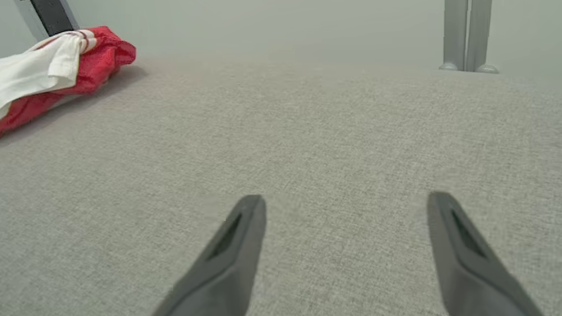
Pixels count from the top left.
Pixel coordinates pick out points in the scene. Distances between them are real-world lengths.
How far is point x=49, y=148 from point x=158, y=285? Reply in plain English.
Answer: They're about 23.9 centimeters apart.
What's the range from the camera to point x=279, y=207? Reply in plain English.
Answer: Estimated at 25.6 centimeters.
Give me the depth of point x=146, y=44. Reply in plain English.
Answer: Looks like 109.0 centimeters.
Measured from the camera, is point x=561, y=263 farther than point x=454, y=259?
Answer: Yes.
Determine whether point x=49, y=148 or point x=541, y=22 is closer to the camera. Reply in plain English.
Answer: Looks like point x=49, y=148.
How far away from the viewer does point x=158, y=285 sit? Reply in plain English.
Answer: 23.1 centimeters, roughly.
